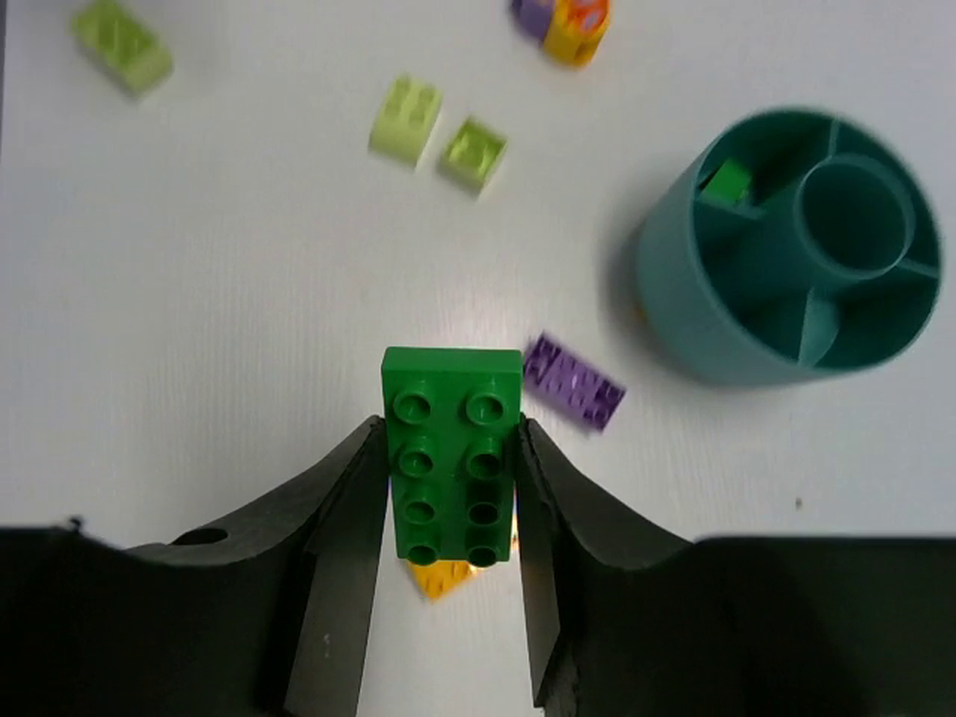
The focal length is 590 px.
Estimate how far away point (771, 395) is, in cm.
38.8
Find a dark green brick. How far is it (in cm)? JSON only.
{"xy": [450, 465], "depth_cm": 14.7}
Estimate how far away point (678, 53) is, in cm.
42.4
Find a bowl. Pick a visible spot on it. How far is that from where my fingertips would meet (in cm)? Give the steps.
Where the fingertips would meet: at (453, 432), depth ≈ 14.9 cm
Bowl: at (792, 247), depth ≈ 28.4 cm
Ahead = object depth - fingertip depth = 28.4 - 14.9 = 13.5 cm
Right of the fingertips ≈ 16.0 cm
Down from the fingertips ≈ -7.5 cm
Straight-line distance = √(ahead² + right² + down²) = √(13.5² + 16.0² + (-7.5)²) = 22.2 cm
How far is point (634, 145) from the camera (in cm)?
40.5
